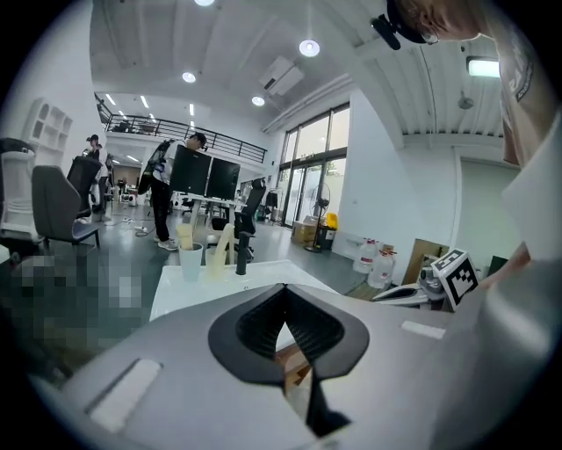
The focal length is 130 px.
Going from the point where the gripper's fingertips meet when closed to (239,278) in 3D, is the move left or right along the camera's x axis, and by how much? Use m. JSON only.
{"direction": "left", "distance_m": 0.179}

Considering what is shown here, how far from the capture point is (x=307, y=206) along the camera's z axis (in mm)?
4198

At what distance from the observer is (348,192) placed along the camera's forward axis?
2.819 metres

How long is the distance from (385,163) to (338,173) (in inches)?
53.99

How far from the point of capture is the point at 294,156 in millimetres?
4953

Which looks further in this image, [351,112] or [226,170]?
[351,112]

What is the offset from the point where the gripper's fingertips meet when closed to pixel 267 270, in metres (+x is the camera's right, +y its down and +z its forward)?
(-0.081, 0.171, 0.471)

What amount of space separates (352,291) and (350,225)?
1633 mm

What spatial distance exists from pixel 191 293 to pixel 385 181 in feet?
10.091

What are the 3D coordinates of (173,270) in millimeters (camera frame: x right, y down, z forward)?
(-400, 179, 385)

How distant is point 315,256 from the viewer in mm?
2401

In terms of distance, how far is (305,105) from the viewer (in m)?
3.815

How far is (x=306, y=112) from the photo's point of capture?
4.158 meters

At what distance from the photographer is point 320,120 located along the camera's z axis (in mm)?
4097

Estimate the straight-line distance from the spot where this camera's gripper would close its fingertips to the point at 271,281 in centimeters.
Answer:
44.2

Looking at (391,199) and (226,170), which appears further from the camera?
(391,199)

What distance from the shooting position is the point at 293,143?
5.139 m

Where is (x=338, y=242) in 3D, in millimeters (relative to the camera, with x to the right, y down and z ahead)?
(1205, 460, 2752)

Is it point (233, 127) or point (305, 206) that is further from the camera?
point (233, 127)

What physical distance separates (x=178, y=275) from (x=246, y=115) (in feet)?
24.166

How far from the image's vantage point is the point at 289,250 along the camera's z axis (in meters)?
2.499

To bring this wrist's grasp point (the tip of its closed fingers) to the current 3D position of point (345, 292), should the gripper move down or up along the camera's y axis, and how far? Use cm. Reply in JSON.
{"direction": "down", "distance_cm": 76.0}

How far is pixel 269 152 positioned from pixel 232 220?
19.655 ft

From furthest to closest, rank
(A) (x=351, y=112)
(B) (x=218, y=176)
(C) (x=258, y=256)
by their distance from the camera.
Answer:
1. (A) (x=351, y=112)
2. (C) (x=258, y=256)
3. (B) (x=218, y=176)

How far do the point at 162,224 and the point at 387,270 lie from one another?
3.000 metres

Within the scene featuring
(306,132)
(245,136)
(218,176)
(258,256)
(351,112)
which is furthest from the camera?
(245,136)

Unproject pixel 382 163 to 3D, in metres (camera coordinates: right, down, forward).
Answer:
(2.009, -1.161, 2.200)
